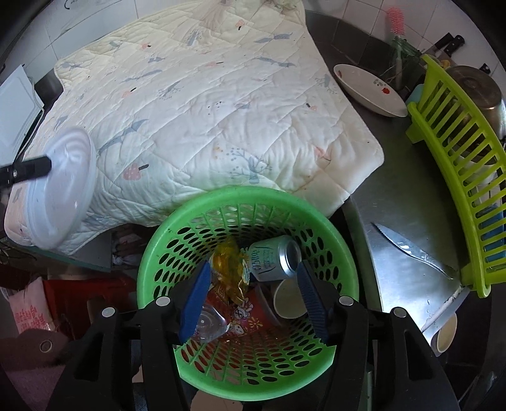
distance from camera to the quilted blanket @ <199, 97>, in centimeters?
25.2

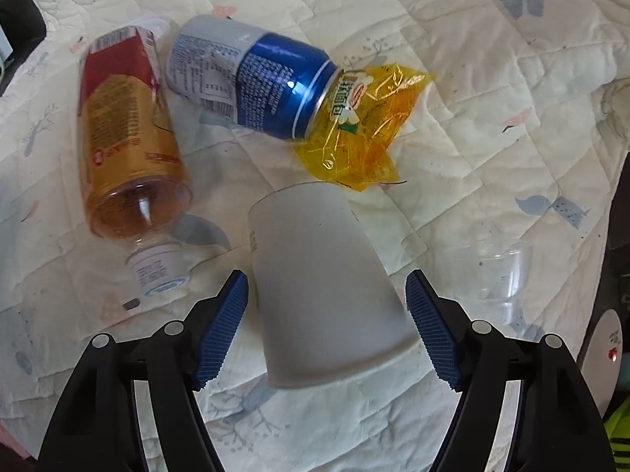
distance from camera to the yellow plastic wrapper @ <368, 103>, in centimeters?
16.4

